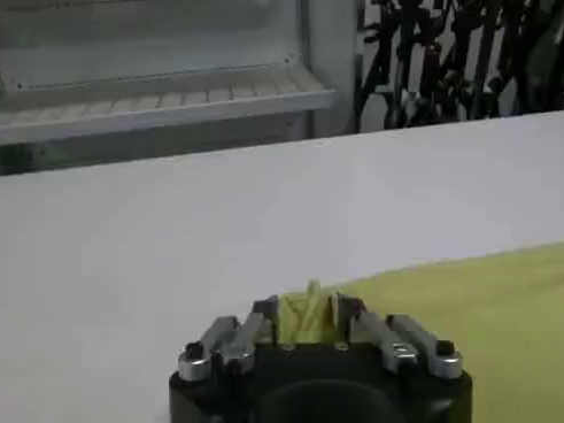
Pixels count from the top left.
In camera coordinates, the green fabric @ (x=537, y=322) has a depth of 23 cm.
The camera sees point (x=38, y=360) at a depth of 22 cm.
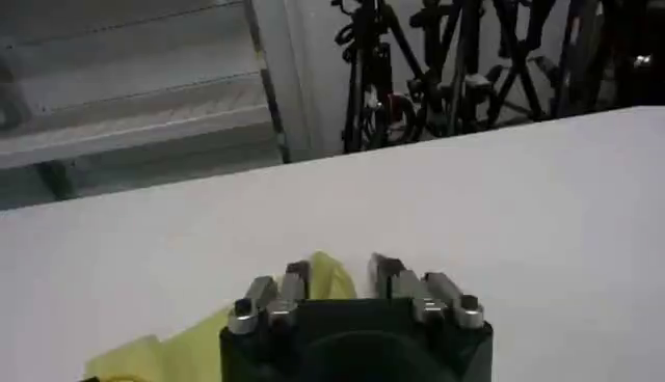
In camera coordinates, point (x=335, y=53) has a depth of 120 cm.
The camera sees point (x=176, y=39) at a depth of 102 cm.
